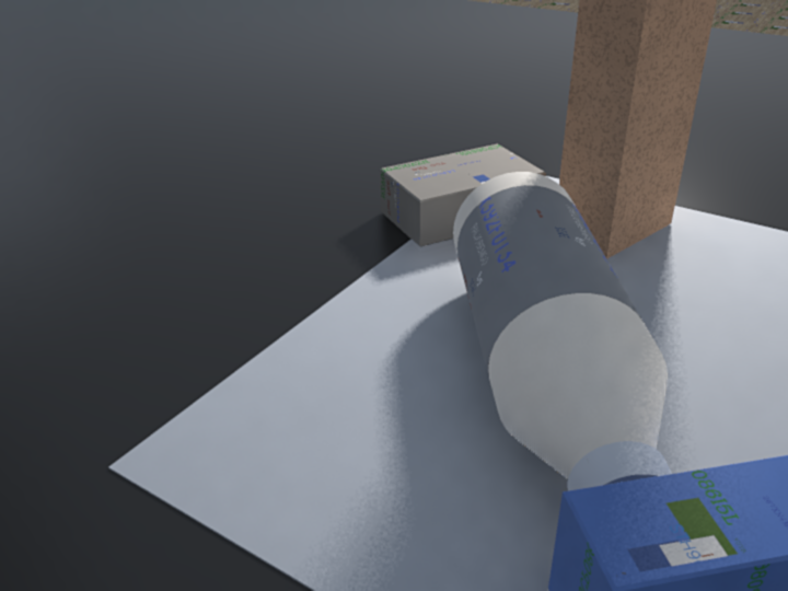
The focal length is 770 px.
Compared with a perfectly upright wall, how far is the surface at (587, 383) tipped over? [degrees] 60 degrees
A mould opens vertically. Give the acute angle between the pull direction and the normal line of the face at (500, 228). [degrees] 34 degrees
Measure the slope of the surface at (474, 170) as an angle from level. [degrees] 0 degrees
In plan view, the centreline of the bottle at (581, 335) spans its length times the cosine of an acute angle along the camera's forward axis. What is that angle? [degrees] 3 degrees
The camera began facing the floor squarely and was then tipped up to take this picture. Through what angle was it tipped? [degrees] 57 degrees
